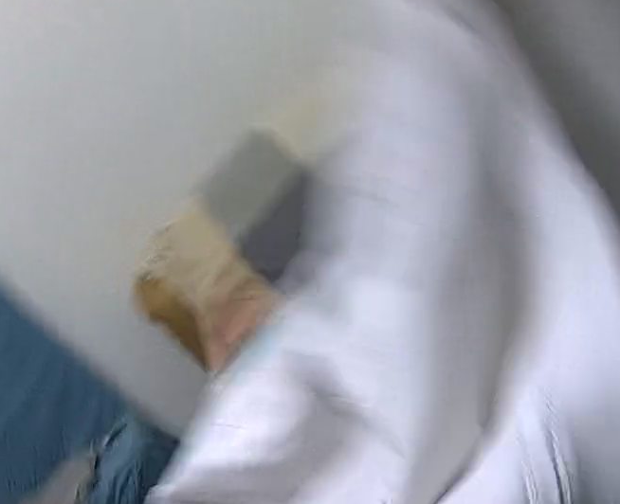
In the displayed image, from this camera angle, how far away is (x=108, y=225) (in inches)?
54.28

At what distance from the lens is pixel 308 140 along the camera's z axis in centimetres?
114.1

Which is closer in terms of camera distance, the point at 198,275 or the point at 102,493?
the point at 102,493

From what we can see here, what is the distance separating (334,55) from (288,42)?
93mm

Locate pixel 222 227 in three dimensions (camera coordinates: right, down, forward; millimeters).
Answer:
(-140, -41, 1139)

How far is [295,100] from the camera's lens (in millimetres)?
1221

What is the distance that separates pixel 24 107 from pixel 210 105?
38.2 centimetres

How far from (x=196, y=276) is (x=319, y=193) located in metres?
0.25

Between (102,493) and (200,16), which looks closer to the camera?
(102,493)

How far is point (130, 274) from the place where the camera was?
1.39 meters

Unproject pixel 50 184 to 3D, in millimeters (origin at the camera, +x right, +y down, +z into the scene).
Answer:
(-517, -155, 1364)

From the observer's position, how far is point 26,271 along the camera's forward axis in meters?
1.38

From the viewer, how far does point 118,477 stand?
977 mm

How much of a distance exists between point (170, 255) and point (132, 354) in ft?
0.96

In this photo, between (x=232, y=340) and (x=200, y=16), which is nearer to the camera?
(x=232, y=340)

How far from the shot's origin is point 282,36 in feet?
4.53

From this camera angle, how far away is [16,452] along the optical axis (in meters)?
1.30

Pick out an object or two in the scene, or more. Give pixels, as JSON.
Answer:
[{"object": "white shirt", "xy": [442, 351]}]
